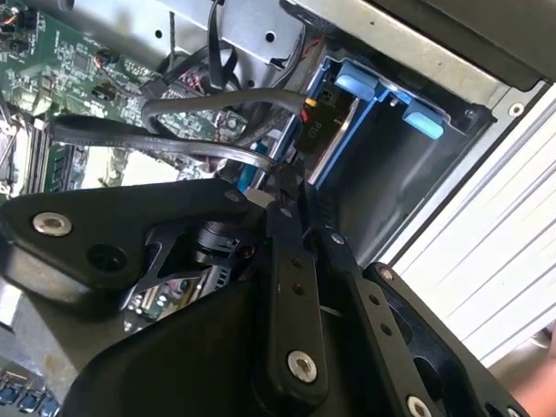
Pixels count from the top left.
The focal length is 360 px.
Looking at this photo, would you say the black connector located at (x=308, y=127) is nearer to the camera than the spot at pixel (x=92, y=304)?
nope

closest to cam between the spot at pixel (x=435, y=137) and the spot at pixel (x=210, y=193)?
The spot at pixel (x=210, y=193) is closer.

Is the spot at pixel (x=122, y=115) nearer to the point the photo was taken from than the spot at pixel (x=503, y=321)?
yep

Depth of the spot at pixel (x=332, y=380) from the viewer?
7.2 centimetres.

Roughly how far is the black connector located at (x=308, y=127) from the spot at pixel (x=503, y=321) in the actual scene?
It's about 37.9 centimetres.

